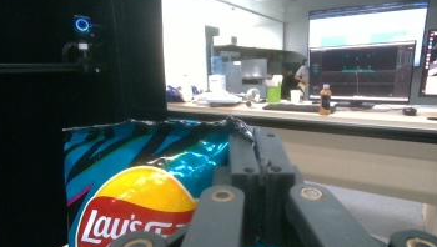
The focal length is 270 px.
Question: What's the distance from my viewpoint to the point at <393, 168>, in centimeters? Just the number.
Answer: 135.4

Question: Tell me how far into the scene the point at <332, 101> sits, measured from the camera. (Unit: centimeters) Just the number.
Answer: 176.5

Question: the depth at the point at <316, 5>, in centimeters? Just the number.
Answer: 423.7

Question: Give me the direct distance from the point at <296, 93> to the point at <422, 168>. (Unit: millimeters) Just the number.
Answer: 849

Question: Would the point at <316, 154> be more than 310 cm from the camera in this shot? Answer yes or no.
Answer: No

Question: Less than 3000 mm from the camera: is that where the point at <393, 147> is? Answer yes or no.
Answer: Yes

